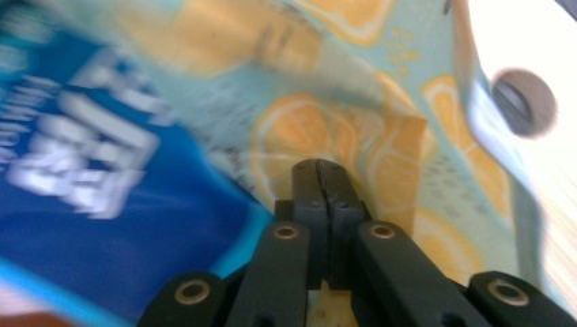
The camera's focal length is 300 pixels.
Operator: is there a packet here
Return a boolean.
Robot: true
Operator: Is the spot at pixel x=191, y=224 located more distant from the camera compared to the spot at pixel x=515, y=135? Return a boolean.
Robot: false
